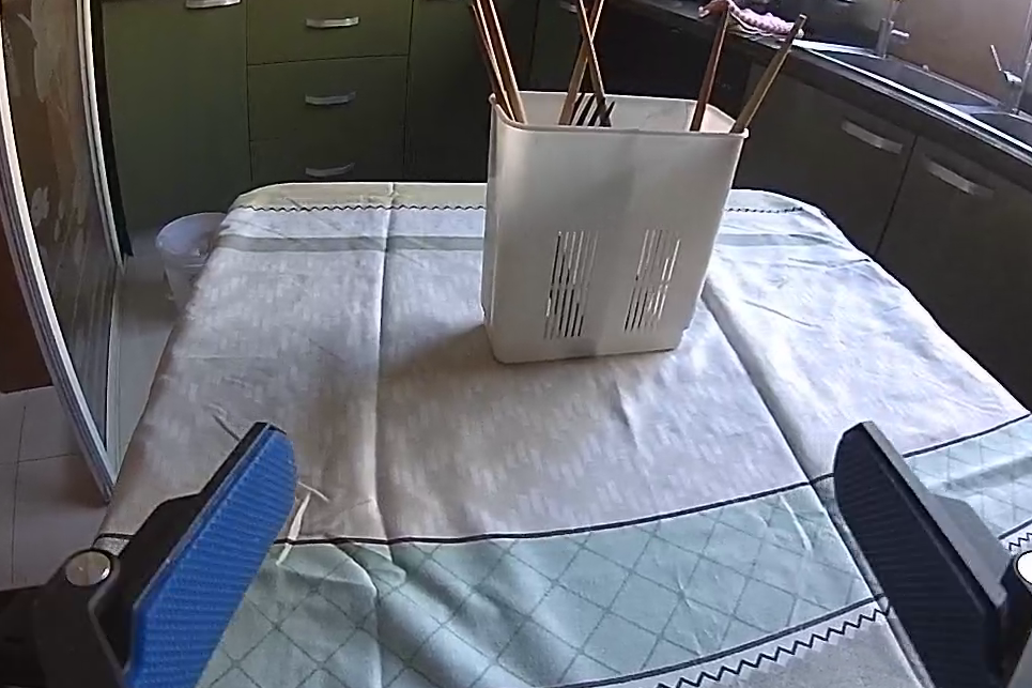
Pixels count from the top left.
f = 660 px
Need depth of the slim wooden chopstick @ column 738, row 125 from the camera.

Roughly 36.8 cm

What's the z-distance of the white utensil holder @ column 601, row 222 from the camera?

Roughly 36.8 cm

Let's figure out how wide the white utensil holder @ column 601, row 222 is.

Roughly 13.9 cm

